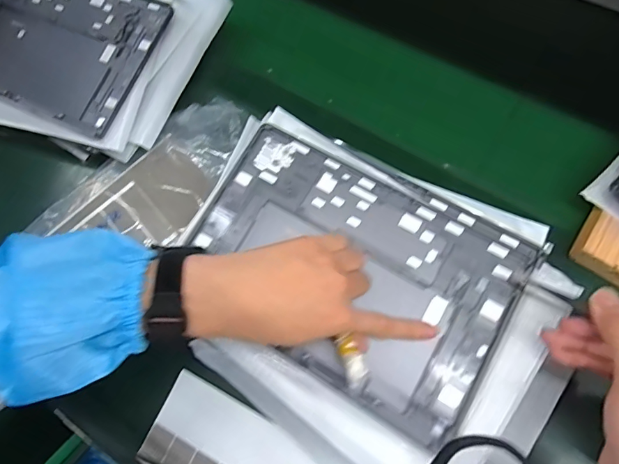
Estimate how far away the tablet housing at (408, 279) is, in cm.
35.8
